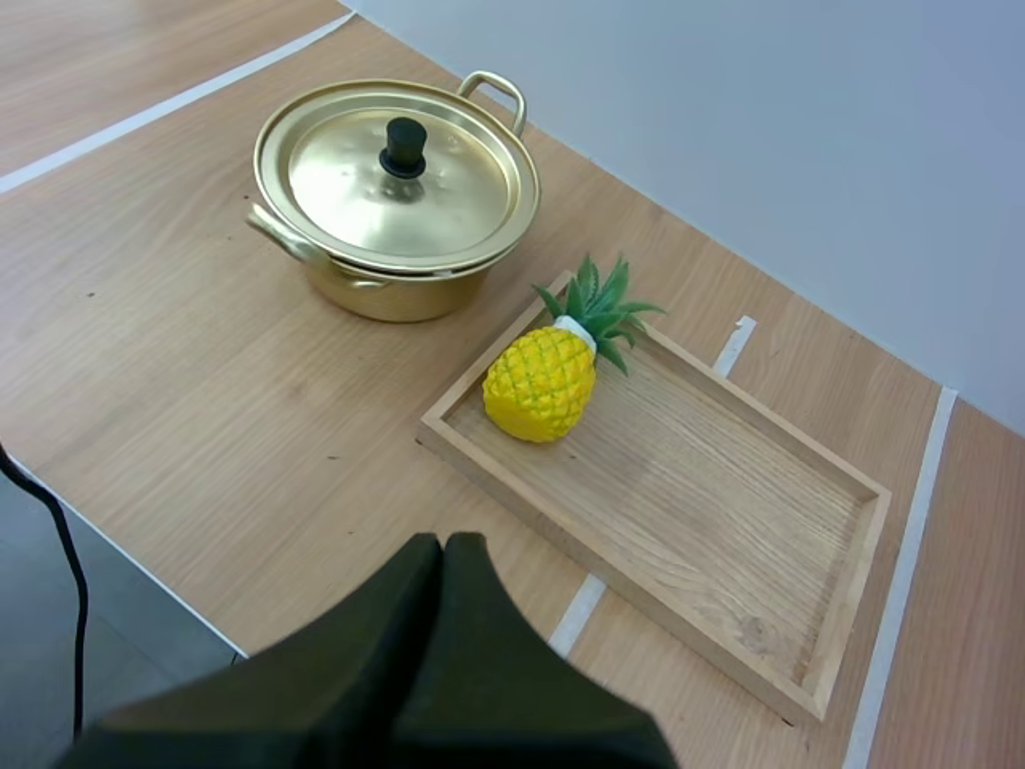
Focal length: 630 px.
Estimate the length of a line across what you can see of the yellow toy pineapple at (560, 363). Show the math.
True size ≈ 12.9 cm
Edges: (517, 438), (621, 258)
Size in the image = √((621 - 517)² + (438 - 258)²) = 208 px
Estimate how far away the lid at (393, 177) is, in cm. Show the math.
True size ≈ 16.8 cm
Edges: (257, 177), (537, 177)
Size in the image = 537 - 257 = 280 px
Depth = focal length × true size / size in the image = 630 × 16.8 / 280 = 37.8 cm
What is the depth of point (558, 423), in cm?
33.7
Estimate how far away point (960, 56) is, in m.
0.358
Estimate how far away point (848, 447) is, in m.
0.440
